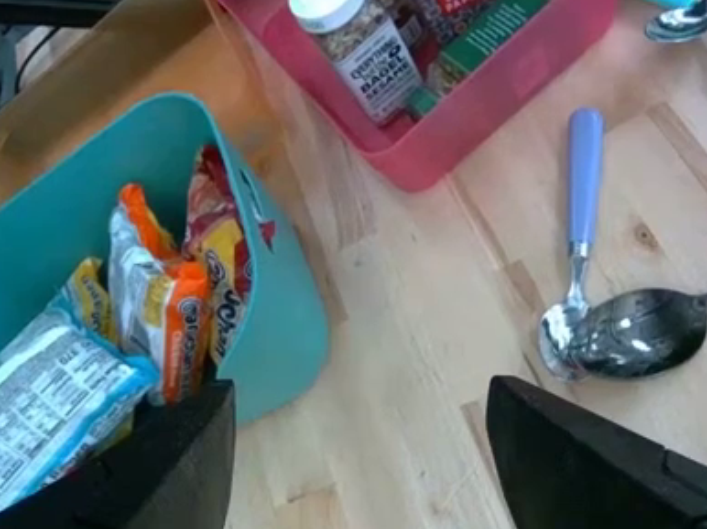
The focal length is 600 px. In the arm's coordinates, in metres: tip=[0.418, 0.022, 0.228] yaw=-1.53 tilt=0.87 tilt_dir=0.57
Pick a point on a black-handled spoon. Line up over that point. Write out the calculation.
Black-handled spoon: pixel (687, 304)
Going straight down, the gripper lands at: (576, 490)
Gap right in the image: about 0.065 m
Gap up in the image: about 0.085 m
Image right, in the arm's axes = (cos(yaw), sin(yaw)) = (cos(-1.53), sin(-1.53)) = (0.041, -0.999)
Image up, in the arm's axes = (-sin(yaw), cos(yaw)) = (0.999, 0.041)
Move = gap right * image right + gap up * image up = 0.065 * (0.041, -0.999) + 0.085 * (0.999, 0.041) = (0.088, -0.061) m
Goal = tip + move = (0.418, 0.022) + (0.088, -0.061) = (0.506, -0.039) m
Length of the move = sqrt(0.088^2 + (-0.061)^2) = 0.107 m
Lined up before the move (within 0.02 m)? 0.107 >= 0.02, so no
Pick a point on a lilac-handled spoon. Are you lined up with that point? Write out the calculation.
Lilac-handled spoon: pixel (577, 222)
Going straight down, the gripper lands at: (576, 490)
Gap right in the image: about 0.023 m
Gap up in the image: about 0.140 m
Image right, in the arm's axes = (cos(yaw), sin(yaw)) = (cos(-1.53), sin(-1.53)) = (0.041, -0.999)
Image up, in the arm's axes = (-sin(yaw), cos(yaw)) = (0.999, 0.041)
Move = gap right * image right + gap up * image up = 0.023 * (0.041, -0.999) + 0.140 * (0.999, 0.041) = (0.141, -0.017) m
Goal = tip + move = (0.418, 0.022) + (0.141, -0.017) = (0.559, 0.005) m
Length of the move = sqrt(0.141^2 + (-0.017)^2) = 0.142 m
Lined up (within 0.02 m)? 0.142 >= 0.02, so no
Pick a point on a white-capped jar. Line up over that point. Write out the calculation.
White-capped jar: pixel (358, 52)
Going straight down, the gripper lands at: (576, 490)
Gap right in the image: about -0.072 m
Gap up in the image: about 0.243 m
Image right, in the arm's axes = (cos(yaw), sin(yaw)) = (cos(-1.53), sin(-1.53)) = (0.041, -0.999)
Image up, in the arm's axes = (-sin(yaw), cos(yaw)) = (0.999, 0.041)
Move = gap right * image right + gap up * image up = -0.072 * (0.041, -0.999) + 0.243 * (0.999, 0.041) = (0.240, 0.082) m
Goal = tip + move = (0.418, 0.022) + (0.240, 0.082) = (0.658, 0.104) m
Length of the move = sqrt(0.240^2 + 0.082^2) = 0.254 m
Lined up before the move (within 0.02 m)? 0.254 >= 0.02, so no
